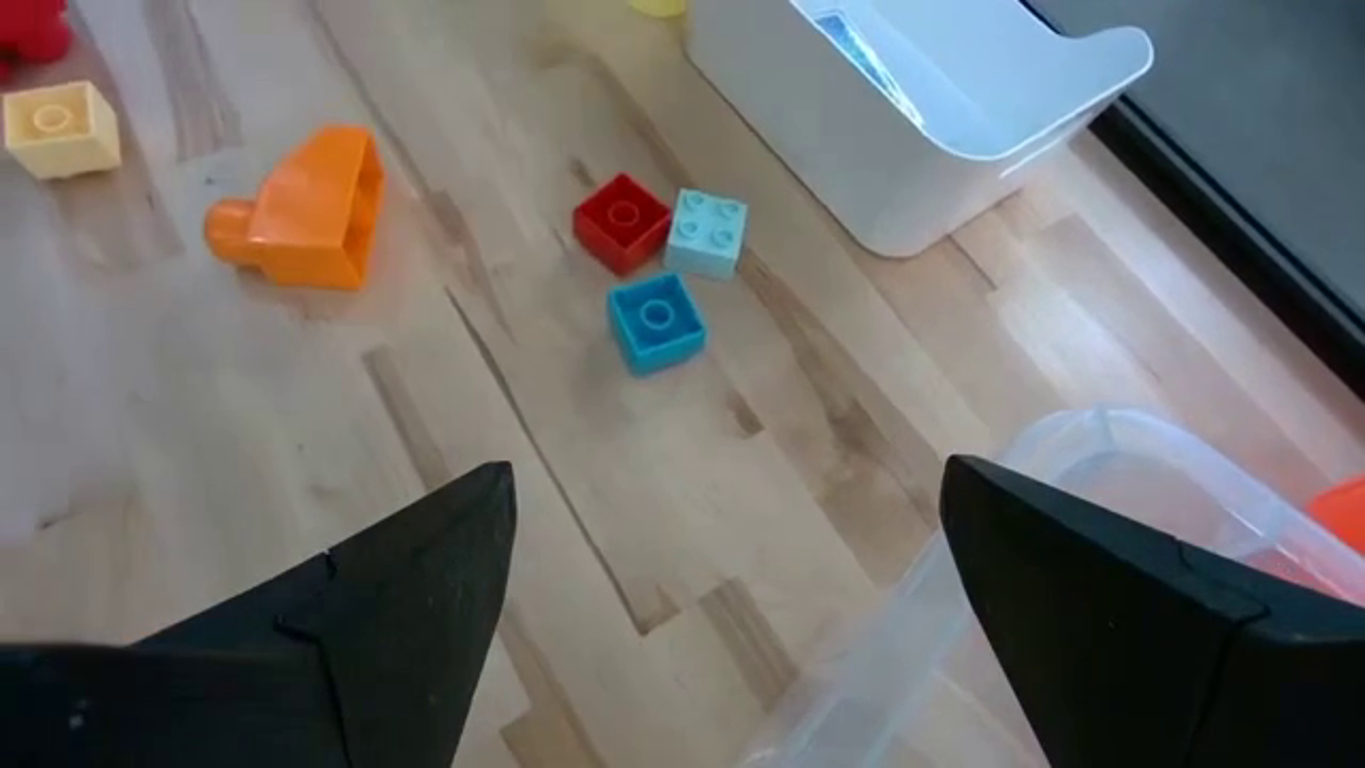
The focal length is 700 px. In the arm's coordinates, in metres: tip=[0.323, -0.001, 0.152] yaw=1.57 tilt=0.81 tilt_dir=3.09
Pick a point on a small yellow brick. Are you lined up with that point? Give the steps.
Small yellow brick: at (58, 118)
Where the gripper would land, going straight down: (680, 621)
Offset right in the image ≈ -0.267 m
Offset up in the image ≈ 0.193 m
Image right, in the arm's axes = (cos(yaw), sin(yaw)) = (cos(1.57), sin(1.57)) = (0.001, 1.000)
Image up, in the arm's axes = (-sin(yaw), cos(yaw)) = (-1.000, 0.001)
Move = offset right · image right + offset up · image up = -0.267 · (0.001, 1.000) + 0.193 · (-1.000, 0.001) = (-0.193, -0.267) m
Target = tip + move = (0.323, -0.001) + (-0.193, -0.267) = (0.130, -0.268) m
Length of the move = √((-0.193)² + (-0.267)²) = 0.329 m
Lined up (within 0.02 m)? 0.329 ≥ 0.02, so no
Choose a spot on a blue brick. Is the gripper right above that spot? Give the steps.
Blue brick: at (651, 308)
Where the gripper would land, going straight down: (680, 621)
Offset right in the image ≈ -0.014 m
Offset up in the image ≈ 0.120 m
Image right, in the arm's axes = (cos(yaw), sin(yaw)) = (cos(1.57), sin(1.57)) = (0.001, 1.000)
Image up, in the arm's axes = (-sin(yaw), cos(yaw)) = (-1.000, 0.001)
Move = offset right · image right + offset up · image up = -0.014 · (0.001, 1.000) + 0.120 · (-1.000, 0.001) = (-0.120, -0.014) m
Target = tip + move = (0.323, -0.001) + (-0.120, -0.014) = (0.203, -0.015) m
Length of the move = √((-0.120)² + (-0.014)²) = 0.121 m
Lined up (within 0.02 m)? 0.121 ≥ 0.02, so no
